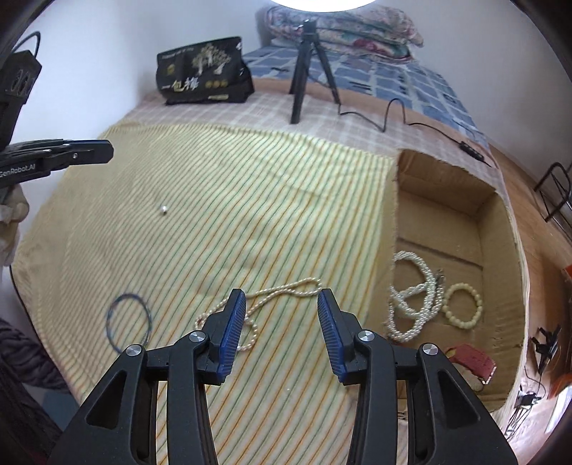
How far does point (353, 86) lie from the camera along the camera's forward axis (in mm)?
485

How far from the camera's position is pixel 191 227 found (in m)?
0.234

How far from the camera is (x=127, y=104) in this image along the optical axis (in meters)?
0.420

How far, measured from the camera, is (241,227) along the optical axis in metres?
0.232

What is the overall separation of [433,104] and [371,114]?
371 mm

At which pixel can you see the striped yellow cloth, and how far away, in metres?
[250, 200], 0.253 metres

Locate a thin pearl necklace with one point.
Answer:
(286, 287)

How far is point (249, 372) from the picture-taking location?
0.532ft

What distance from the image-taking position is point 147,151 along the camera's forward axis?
1.044 ft

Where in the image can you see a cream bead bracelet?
(463, 303)

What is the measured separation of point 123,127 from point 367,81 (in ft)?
2.321

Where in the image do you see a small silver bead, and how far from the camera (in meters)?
(164,208), 0.249 meters

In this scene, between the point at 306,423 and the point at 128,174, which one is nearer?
the point at 306,423

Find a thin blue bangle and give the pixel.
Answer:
(108,328)

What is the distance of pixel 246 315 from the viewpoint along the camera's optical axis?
185 millimetres

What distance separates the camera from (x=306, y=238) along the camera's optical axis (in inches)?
8.77

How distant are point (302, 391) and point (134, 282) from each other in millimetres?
207

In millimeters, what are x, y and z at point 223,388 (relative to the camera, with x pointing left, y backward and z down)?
(50, -154, 131)

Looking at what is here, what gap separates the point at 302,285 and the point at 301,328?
0.040 meters

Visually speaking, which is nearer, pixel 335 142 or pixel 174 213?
pixel 174 213

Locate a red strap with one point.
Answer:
[476,360]

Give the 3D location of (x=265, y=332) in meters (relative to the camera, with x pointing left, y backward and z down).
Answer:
(0.014, -0.179, 0.082)

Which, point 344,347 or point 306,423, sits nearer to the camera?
point 344,347
